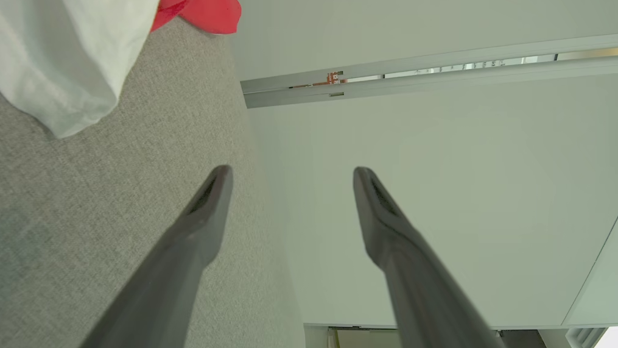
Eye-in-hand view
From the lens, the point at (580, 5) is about 21 in away.
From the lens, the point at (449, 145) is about 26 in away.
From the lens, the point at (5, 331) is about 4 in away.
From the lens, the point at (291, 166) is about 29 in away.
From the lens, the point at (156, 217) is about 8 in away.
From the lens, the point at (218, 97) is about 12 in away.
